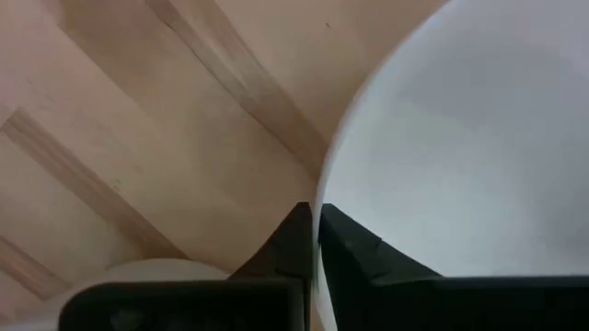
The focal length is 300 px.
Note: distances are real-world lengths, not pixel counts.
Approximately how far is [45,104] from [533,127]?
8.74 inches

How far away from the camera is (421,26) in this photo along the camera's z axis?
0.360ft

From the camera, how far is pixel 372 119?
0.124 meters

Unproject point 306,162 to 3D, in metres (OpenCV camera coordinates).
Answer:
(0.006, -0.001, 0.142)

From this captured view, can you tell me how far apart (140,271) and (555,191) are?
0.711 ft

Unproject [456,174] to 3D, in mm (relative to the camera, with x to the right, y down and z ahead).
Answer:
(77, 5, 140)

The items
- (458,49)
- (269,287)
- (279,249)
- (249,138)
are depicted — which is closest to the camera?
(269,287)

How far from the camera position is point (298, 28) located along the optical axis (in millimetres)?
121

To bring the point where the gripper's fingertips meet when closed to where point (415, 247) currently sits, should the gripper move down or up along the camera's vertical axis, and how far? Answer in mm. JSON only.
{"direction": "down", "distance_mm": 23}

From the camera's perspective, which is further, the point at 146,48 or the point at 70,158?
the point at 70,158

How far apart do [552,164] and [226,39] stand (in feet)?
0.515

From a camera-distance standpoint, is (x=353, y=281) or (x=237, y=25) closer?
(x=353, y=281)

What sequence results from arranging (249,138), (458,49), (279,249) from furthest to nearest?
1. (249,138)
2. (458,49)
3. (279,249)

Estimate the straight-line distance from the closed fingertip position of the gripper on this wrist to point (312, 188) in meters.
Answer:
0.038

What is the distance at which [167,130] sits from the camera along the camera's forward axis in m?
0.140

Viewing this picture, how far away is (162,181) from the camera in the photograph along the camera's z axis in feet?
0.490

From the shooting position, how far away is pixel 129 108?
0.449ft

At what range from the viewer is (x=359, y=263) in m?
0.066

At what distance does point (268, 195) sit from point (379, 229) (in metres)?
0.056

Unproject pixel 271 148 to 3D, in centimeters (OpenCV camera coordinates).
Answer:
(-1.0, -0.7, 14.0)

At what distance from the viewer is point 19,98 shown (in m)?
0.138

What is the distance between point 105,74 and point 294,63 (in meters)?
0.084

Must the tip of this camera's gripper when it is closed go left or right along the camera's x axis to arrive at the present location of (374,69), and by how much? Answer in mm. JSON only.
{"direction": "right", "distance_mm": 24}

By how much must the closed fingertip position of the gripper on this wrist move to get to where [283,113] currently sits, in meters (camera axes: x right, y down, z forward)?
(-0.014, -0.041, 0.025)

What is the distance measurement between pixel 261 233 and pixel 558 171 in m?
0.145

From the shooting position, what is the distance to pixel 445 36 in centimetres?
11.1

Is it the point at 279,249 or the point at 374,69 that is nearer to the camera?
the point at 279,249
